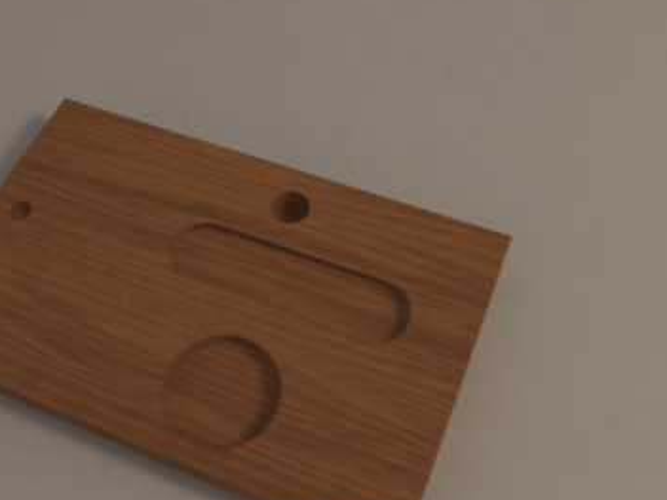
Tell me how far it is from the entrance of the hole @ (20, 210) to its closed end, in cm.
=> 0.4
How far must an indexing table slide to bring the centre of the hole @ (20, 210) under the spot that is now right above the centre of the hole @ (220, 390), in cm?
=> 10.8
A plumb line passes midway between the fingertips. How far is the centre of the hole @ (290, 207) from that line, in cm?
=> 14.2
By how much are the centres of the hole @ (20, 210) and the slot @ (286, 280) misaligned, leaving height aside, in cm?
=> 10.5
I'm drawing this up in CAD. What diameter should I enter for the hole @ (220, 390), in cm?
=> 3.9
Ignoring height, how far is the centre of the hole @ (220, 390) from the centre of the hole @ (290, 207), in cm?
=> 7.4
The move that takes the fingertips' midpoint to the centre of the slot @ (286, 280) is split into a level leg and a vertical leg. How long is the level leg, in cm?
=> 11.2
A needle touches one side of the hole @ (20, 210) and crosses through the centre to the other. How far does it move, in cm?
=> 0.9
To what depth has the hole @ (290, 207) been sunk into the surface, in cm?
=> 1.0
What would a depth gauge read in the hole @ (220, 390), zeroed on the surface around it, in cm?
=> 0.6
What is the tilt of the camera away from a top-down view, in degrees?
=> 31
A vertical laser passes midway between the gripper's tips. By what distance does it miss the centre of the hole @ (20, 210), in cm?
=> 18.3
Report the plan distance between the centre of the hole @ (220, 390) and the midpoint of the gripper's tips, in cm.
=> 7.9
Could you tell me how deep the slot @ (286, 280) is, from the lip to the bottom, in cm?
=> 0.4
